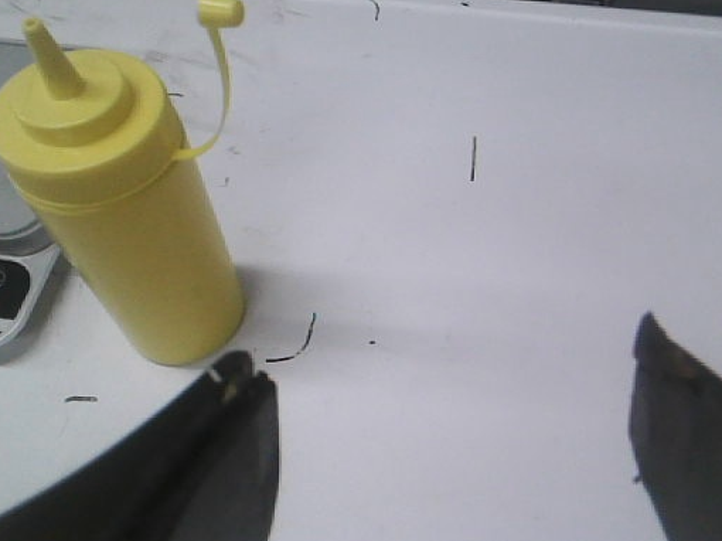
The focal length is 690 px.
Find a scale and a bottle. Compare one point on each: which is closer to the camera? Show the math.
Scale: pixel (23, 254), depth ≈ 36.6 cm
Bottle: pixel (87, 133), depth ≈ 23.1 cm
Compare the depths: 23.1 < 36.6
Answer: bottle
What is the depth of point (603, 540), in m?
0.316
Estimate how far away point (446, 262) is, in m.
0.399
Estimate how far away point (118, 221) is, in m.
0.255
